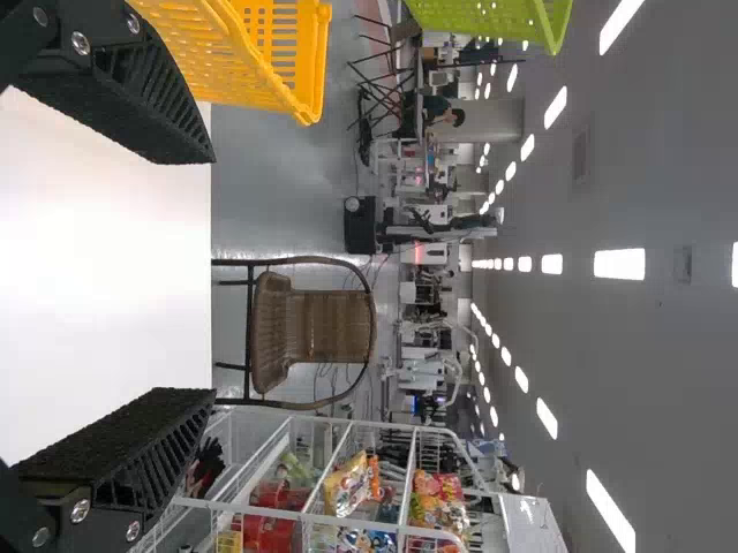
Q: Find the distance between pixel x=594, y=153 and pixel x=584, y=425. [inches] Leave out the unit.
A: 123.3
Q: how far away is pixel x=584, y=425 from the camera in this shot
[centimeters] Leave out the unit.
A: 527.4
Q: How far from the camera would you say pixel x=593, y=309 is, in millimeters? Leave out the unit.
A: 5008
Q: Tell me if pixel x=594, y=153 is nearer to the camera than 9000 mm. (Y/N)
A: Y.
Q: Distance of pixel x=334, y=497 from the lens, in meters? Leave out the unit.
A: 1.479
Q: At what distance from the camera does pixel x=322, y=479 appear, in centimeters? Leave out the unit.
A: 146.7
